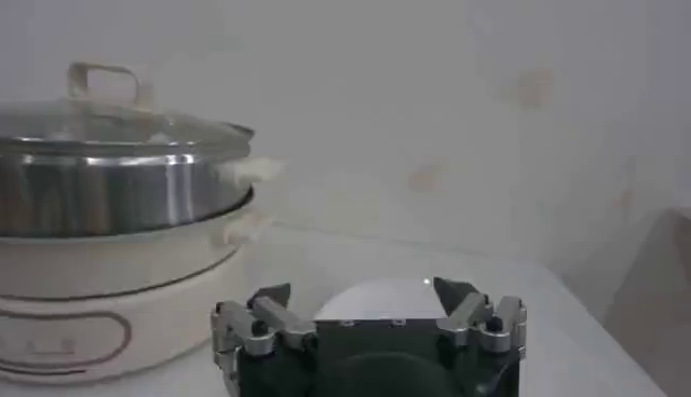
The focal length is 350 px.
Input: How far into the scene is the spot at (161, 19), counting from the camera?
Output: 0.685 meters
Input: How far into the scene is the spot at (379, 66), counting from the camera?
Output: 0.628 meters
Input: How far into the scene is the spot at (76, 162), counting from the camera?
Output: 0.254 meters
